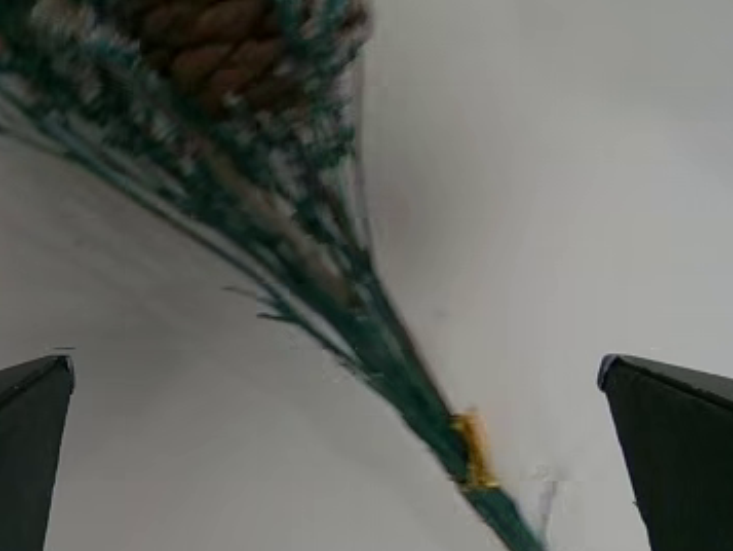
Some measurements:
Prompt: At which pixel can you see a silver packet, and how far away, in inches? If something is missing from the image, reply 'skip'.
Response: skip

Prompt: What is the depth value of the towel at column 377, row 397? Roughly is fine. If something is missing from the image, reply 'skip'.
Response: skip

Prompt: Point to a stem, then give the depth in inches. If something is missing from the image, reply 'skip'.
Response: column 423, row 397, 6 inches

